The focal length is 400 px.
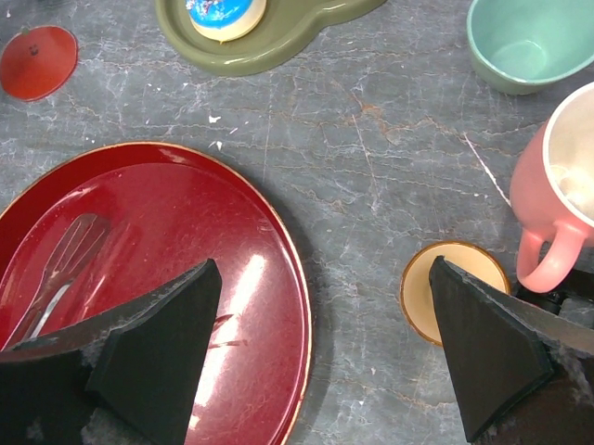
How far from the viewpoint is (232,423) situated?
0.301m

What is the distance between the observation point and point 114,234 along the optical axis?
0.355 metres

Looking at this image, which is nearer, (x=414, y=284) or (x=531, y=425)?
(x=531, y=425)

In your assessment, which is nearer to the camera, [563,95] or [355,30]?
[563,95]

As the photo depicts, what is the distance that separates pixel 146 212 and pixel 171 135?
72mm

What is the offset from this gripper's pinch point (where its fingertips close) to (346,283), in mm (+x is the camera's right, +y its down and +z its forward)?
(28, 29, 154)

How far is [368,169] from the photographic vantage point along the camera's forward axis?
1.032 ft

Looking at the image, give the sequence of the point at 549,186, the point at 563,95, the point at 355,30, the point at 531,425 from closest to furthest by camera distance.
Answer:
the point at 531,425 → the point at 549,186 → the point at 563,95 → the point at 355,30

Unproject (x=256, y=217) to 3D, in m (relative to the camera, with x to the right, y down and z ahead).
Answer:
(-0.032, -0.004, 0.325)

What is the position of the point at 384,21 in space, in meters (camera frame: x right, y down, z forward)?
(0.075, -0.170, 0.334)

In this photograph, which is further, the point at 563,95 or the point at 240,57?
the point at 240,57

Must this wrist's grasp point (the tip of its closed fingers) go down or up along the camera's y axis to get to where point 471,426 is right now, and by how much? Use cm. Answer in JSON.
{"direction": "down", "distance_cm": 3.8}

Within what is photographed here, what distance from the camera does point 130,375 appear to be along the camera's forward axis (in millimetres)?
84

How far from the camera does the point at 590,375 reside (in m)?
0.055

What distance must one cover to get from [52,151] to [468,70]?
1.236 ft

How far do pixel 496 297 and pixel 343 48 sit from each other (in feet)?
0.957

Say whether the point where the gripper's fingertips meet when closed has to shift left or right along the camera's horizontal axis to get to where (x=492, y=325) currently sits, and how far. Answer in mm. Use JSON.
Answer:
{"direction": "right", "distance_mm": 35}

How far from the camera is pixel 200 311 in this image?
0.129m

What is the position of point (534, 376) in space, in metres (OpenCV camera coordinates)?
(0.044, 0.029, 0.071)

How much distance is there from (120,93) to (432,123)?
0.931 feet

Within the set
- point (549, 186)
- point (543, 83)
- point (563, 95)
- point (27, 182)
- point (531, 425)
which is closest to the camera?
point (531, 425)

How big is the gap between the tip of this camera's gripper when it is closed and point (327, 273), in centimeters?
16.1

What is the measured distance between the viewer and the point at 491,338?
0.090 metres

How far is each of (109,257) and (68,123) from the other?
0.140 meters

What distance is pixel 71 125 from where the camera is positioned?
15.38 inches

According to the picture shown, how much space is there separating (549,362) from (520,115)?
0.282 meters

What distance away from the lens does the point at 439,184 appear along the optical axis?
29.9 cm
